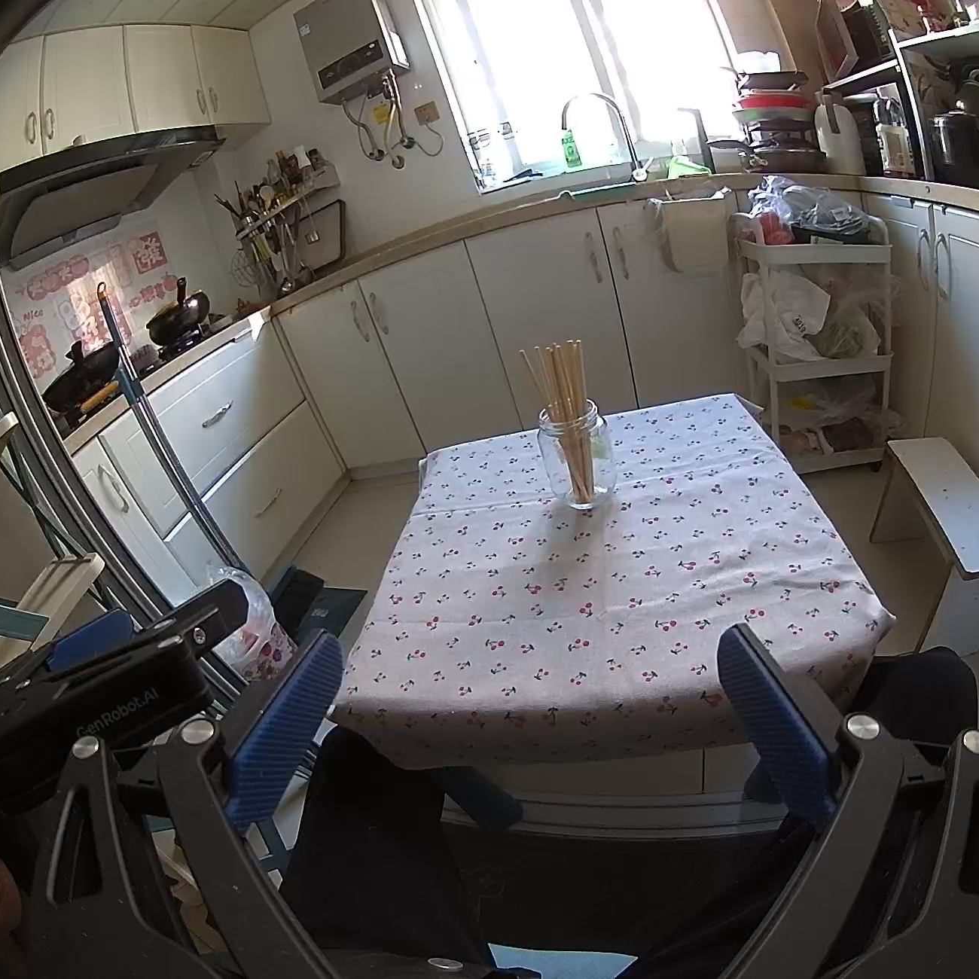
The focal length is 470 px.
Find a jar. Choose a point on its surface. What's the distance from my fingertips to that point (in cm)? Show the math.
Where the fingertips would meet: at (534, 632), depth ≈ 12.9 cm
Jar: at (579, 464), depth ≈ 54.0 cm
Ahead = object depth − fingertip depth = 54.0 − 12.9 = 41.1 cm
Right of the fingertips ≈ 5.6 cm
Down from the fingertips ≈ -8.4 cm
Straight-line distance = √(ahead² + right² + down²) = √(41.1² + 5.6² + (-8.4)²) = 42.3 cm
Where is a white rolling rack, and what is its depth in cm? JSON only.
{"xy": [763, 358], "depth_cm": 98.8}
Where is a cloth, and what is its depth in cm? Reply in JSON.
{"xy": [529, 626], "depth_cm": 43.3}
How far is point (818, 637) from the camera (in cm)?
32.0
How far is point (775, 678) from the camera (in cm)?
8.6
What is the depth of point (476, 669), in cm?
40.3
